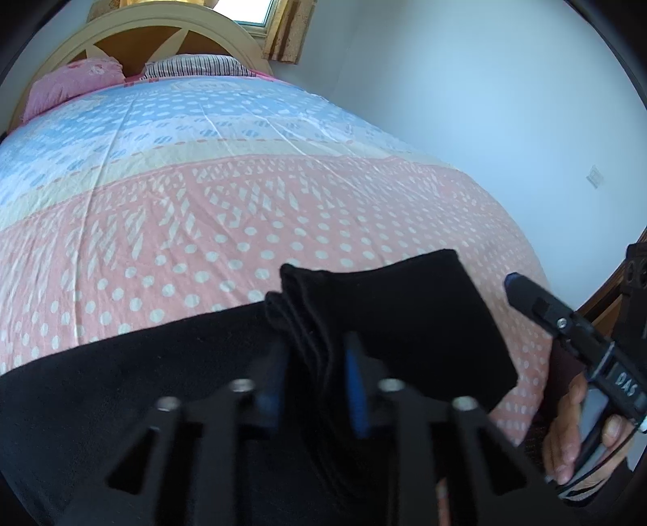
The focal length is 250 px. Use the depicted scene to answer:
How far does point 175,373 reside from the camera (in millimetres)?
103

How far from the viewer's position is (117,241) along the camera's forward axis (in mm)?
156

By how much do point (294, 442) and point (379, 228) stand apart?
8.17 inches

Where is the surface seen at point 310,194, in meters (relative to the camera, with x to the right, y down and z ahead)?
(-0.006, -0.088, 0.258)

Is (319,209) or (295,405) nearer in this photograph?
(295,405)

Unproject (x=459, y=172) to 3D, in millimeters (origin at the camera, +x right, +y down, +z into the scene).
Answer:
(420, -301, 588)

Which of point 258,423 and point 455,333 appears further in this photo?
point 455,333

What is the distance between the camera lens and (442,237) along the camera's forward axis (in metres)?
0.27

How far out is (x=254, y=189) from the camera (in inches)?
9.45

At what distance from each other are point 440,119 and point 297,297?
1.58 metres

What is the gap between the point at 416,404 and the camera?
0.06 metres

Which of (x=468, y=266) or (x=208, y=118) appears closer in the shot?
(x=468, y=266)

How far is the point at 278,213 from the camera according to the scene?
21.9cm

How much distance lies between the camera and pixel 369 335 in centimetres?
13.6

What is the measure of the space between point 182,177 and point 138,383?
0.22 meters

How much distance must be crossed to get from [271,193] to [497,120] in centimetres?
138.8

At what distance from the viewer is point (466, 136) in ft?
3.43

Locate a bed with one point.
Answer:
[201,182]
